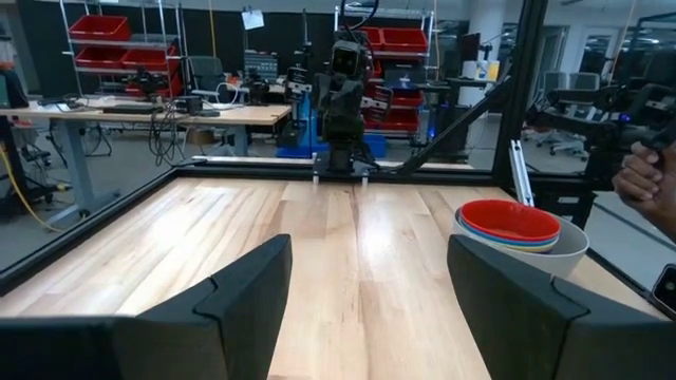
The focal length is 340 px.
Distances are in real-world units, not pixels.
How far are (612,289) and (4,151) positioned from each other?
3.427 meters

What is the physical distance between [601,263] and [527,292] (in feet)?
1.748

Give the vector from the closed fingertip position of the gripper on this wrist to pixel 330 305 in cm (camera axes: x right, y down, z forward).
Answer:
(-2.2, 10.5, 26.8)

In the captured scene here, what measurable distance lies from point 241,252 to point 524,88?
0.660 metres

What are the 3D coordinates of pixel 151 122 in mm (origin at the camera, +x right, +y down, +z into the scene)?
(-1222, -454, 2193)

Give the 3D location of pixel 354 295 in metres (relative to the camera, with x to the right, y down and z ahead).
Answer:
(0.016, 0.118, 0.395)

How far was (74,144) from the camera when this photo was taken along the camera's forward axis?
2.652 metres

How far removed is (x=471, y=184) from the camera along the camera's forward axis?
79.0cm

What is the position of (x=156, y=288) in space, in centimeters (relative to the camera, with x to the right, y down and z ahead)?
(-21.4, 11.1, 39.4)

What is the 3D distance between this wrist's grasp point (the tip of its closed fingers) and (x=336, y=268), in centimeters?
34.7

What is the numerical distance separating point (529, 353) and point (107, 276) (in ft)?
1.570

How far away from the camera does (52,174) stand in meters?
3.046

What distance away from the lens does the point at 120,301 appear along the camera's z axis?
1.215 feet

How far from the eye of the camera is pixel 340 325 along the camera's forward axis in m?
0.347

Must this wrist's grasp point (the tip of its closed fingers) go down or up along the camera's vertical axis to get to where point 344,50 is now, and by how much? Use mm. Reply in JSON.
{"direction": "up", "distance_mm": 256}

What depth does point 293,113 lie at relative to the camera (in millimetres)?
2894

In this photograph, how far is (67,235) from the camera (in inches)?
18.69

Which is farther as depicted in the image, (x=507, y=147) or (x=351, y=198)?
(x=507, y=147)

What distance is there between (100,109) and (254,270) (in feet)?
9.525

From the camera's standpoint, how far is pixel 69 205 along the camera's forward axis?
9.324ft

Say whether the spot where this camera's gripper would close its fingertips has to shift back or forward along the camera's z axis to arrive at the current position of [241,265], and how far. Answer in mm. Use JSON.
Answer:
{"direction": "back", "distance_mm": 27}

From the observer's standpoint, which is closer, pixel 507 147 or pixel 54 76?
pixel 507 147

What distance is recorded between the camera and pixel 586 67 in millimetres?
4079

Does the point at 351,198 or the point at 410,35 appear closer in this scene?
the point at 351,198

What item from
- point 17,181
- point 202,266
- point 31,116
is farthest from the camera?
point 17,181

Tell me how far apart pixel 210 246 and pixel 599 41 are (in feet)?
16.870

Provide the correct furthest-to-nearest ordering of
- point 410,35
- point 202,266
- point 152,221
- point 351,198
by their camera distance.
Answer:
point 410,35
point 351,198
point 152,221
point 202,266
